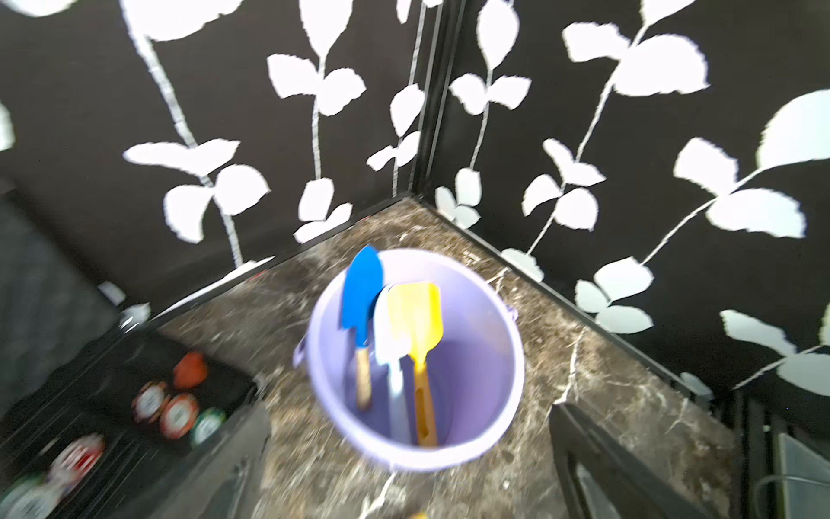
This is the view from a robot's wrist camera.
1. Can you say whether the lilac bucket at (x=477, y=361) must move left to come in line with the gripper, which is not moving?
A: No
B: Yes
B
2. Tell me the move, in the camera's own directions (left/right, up/down, forward/back), that brings the lilac bucket at (x=477, y=361) to where the yellow spade at (x=413, y=298) is.
A: left 3.0 in, up 2.7 in and forward 0.7 in
B: right 3.0 in, down 2.7 in and forward 0.7 in
C: left 3.0 in, down 2.7 in and forward 0.7 in
D: right 3.0 in, up 2.7 in and forward 0.7 in
A
